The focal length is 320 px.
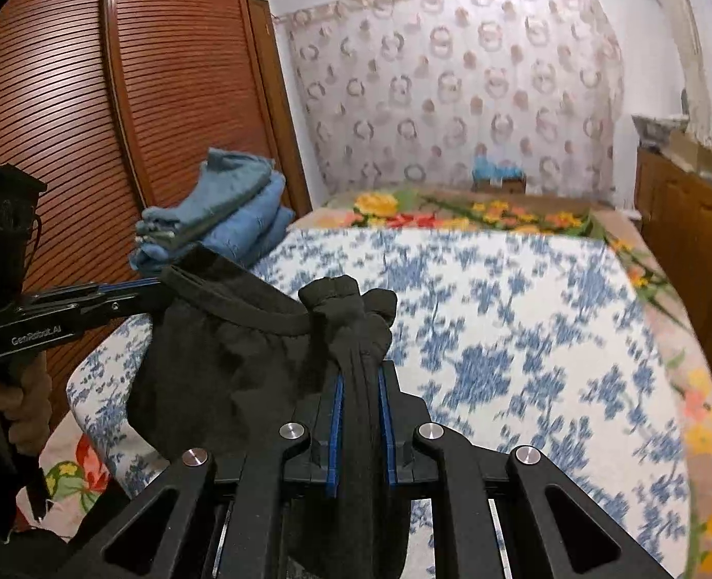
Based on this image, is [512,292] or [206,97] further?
[206,97]

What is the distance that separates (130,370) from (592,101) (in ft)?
7.527

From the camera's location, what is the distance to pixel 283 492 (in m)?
0.060

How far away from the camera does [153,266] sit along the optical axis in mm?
386

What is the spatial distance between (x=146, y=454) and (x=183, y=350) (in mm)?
137

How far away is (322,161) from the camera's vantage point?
230.2 centimetres

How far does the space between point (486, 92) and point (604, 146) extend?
808mm

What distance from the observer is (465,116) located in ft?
5.695

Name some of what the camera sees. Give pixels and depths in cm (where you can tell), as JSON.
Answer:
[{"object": "black pants", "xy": [218, 366], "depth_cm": 18.1}, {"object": "wooden wardrobe", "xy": [80, 110]}]

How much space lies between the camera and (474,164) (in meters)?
1.874

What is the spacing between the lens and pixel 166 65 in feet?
2.443

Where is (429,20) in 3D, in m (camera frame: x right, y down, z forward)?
(0.450, -1.666, 1.459)

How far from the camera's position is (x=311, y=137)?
2.224m

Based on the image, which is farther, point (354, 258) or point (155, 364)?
point (354, 258)

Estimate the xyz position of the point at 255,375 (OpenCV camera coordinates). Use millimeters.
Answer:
(-57, 49, 174)

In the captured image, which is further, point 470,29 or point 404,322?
point 470,29

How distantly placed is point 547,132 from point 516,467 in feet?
6.931

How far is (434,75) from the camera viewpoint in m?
1.661
